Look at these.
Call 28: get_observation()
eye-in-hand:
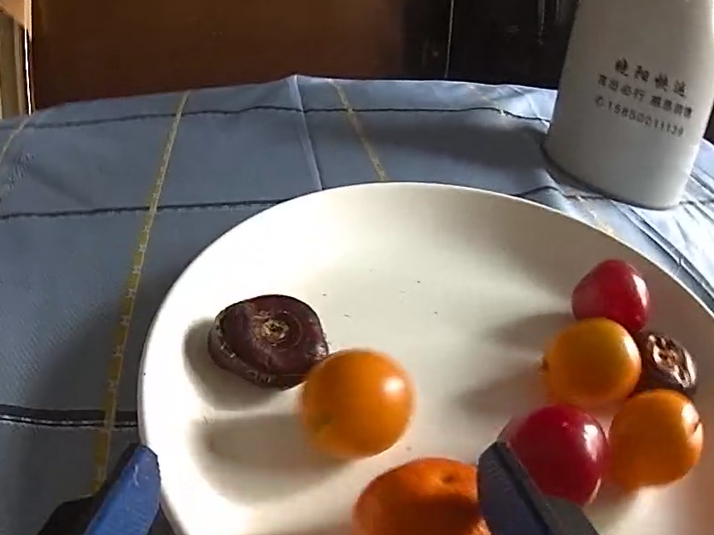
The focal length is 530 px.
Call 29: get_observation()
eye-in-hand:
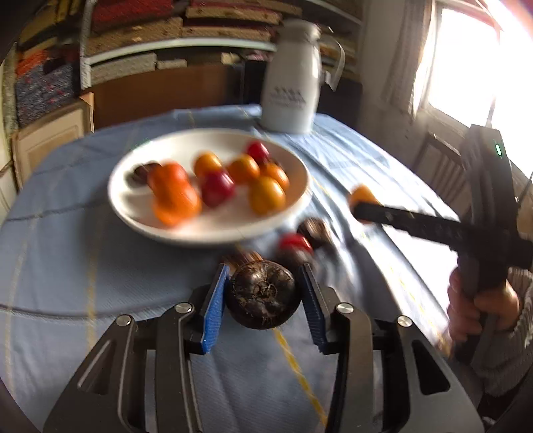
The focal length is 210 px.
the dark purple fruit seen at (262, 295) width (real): 39 mm.
